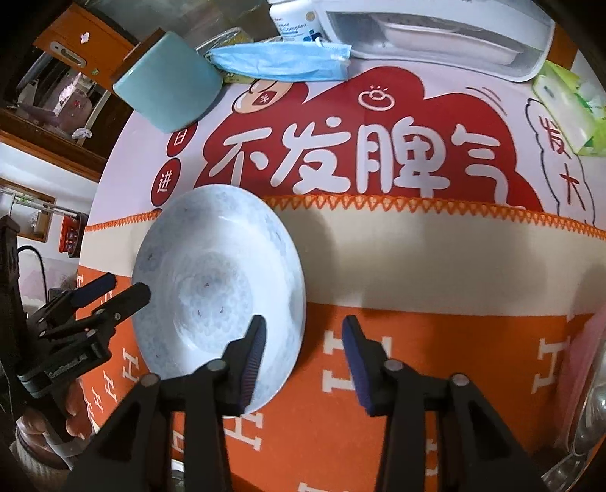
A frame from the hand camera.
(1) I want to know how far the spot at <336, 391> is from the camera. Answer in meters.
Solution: Around 0.141 meters.
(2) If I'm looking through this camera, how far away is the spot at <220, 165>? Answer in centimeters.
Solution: Looks like 20.5 centimeters.
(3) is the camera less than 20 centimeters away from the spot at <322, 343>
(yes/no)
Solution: yes
